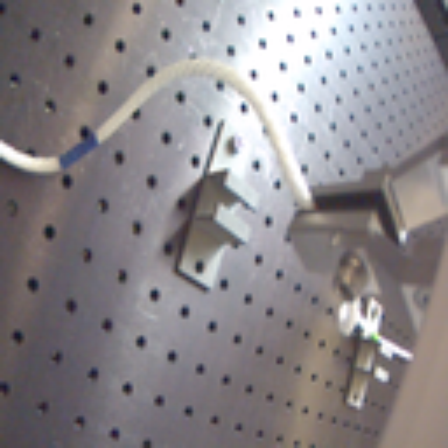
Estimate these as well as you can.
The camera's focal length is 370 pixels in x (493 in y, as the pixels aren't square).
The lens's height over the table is 0.22 m.
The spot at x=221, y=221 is 0.03 m above the table.
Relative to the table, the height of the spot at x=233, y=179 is 0.03 m.
